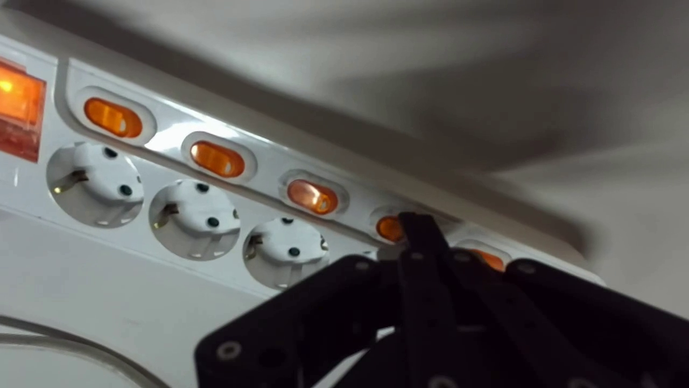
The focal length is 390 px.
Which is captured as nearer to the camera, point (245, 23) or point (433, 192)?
point (245, 23)

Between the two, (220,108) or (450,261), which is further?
(220,108)

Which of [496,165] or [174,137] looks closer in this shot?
[174,137]

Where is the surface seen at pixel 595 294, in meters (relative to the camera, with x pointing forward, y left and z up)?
(0.108, -0.068, -0.027)

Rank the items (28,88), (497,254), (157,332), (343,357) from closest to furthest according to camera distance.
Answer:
(343,357)
(28,88)
(497,254)
(157,332)

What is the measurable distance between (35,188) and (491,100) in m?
0.203

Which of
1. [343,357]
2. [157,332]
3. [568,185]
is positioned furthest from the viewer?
[157,332]

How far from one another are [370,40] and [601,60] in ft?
0.345

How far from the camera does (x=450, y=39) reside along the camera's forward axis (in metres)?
0.174

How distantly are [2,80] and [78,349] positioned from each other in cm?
18.0

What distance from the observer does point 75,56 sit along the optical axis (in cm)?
14.8

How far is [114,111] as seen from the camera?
15.3 cm

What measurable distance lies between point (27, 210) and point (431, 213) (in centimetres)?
17.3

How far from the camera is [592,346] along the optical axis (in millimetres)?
104

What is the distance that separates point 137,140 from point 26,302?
0.161m

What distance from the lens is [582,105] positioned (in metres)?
0.188

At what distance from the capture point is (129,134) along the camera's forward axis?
6.18 inches

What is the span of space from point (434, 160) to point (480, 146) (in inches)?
0.93

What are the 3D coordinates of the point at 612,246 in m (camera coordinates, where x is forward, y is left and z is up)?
(0.223, -0.150, -0.028)

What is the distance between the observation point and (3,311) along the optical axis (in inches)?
9.50

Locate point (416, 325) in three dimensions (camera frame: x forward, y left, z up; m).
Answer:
(0.087, -0.015, -0.029)

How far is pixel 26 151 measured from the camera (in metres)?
0.158

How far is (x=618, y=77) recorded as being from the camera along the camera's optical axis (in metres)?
0.182
